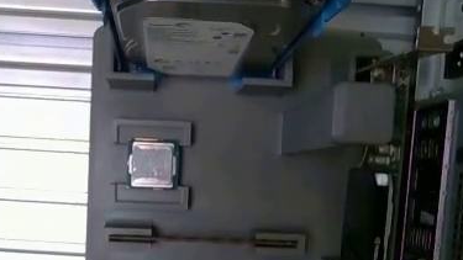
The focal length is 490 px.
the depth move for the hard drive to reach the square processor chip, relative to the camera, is farther
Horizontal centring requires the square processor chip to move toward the right.
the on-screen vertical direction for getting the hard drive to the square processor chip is down
